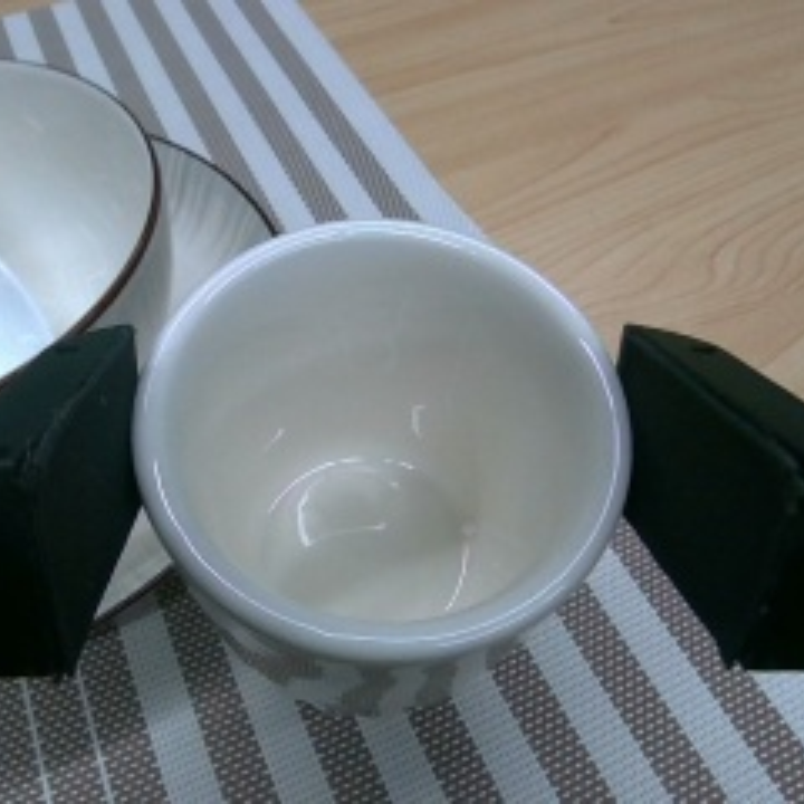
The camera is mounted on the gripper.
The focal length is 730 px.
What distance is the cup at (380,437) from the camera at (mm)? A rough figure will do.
The cup at (380,437) sits 143 mm from the camera.
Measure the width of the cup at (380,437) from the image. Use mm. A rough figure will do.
A gripper closing on the cup at (380,437) needs an opening of about 65 mm.
